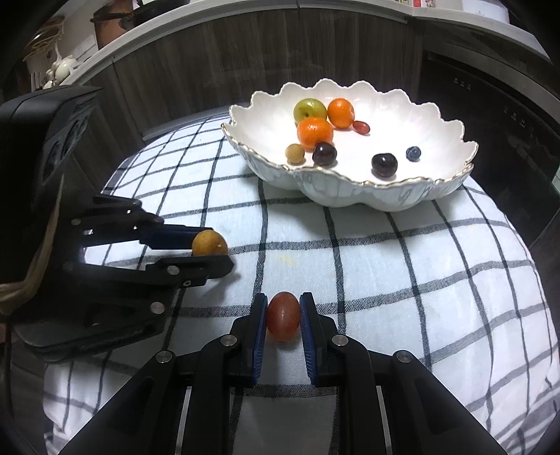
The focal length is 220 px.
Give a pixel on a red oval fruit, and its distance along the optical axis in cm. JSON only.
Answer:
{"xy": [284, 317], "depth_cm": 10.9}

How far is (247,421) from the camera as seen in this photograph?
0.308ft

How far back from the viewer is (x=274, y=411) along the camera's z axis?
0.097 metres

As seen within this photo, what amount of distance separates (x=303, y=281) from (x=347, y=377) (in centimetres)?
9.5

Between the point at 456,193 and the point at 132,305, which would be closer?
the point at 132,305

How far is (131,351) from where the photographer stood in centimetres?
12.2

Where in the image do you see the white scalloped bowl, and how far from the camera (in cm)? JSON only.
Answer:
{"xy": [350, 193], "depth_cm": 13.1}

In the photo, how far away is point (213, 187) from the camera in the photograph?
0.229 meters

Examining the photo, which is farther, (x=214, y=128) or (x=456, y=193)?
(x=214, y=128)

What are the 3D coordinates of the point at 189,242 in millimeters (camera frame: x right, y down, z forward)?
(-68, 1, 149)

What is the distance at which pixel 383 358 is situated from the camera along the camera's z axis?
6.9 centimetres

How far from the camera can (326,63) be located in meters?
0.477

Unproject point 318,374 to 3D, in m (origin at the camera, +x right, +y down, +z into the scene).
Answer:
(0.012, 0.047, 0.065)

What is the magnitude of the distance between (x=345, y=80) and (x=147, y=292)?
2.418 ft

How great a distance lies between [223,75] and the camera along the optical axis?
483 mm

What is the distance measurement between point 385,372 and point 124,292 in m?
0.117

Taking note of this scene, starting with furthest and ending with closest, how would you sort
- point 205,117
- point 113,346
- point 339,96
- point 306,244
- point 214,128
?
point 205,117
point 214,128
point 339,96
point 306,244
point 113,346

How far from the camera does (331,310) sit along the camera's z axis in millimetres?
136

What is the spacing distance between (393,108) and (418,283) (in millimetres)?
268
